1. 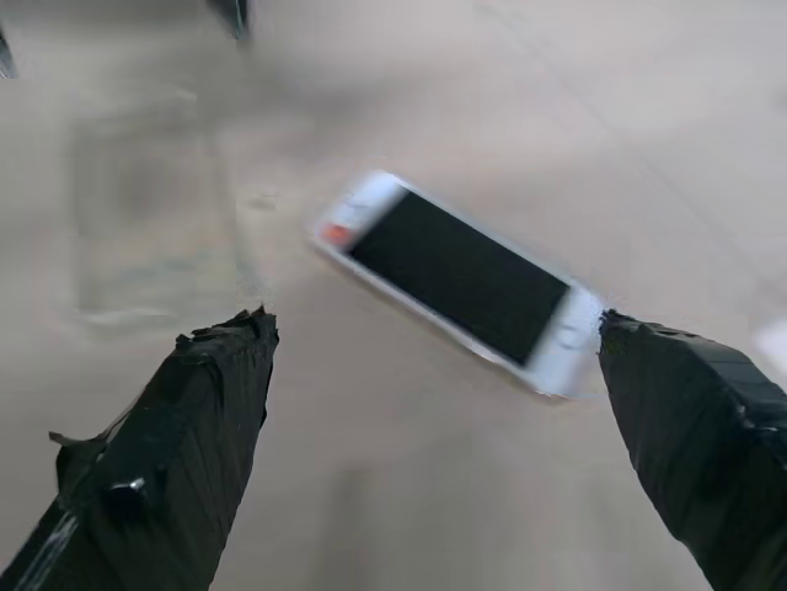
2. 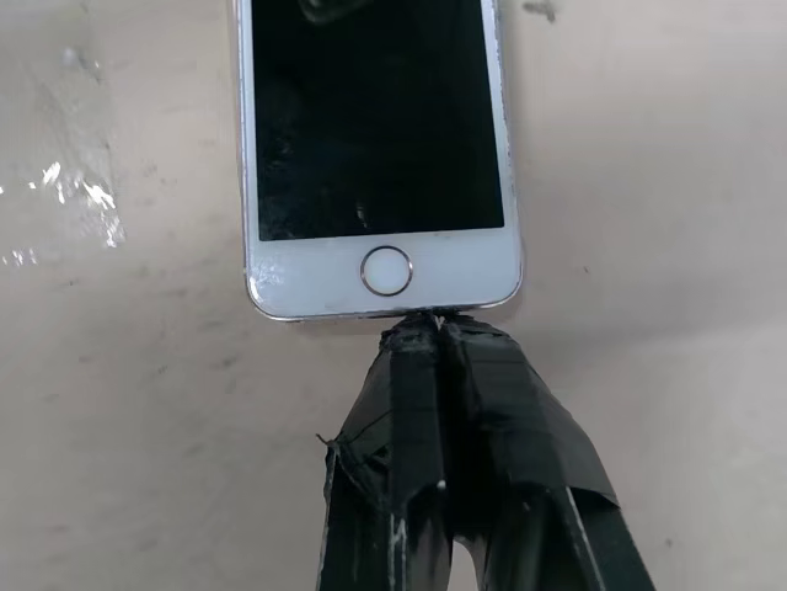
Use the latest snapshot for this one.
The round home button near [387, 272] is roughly 0.4 inches across.
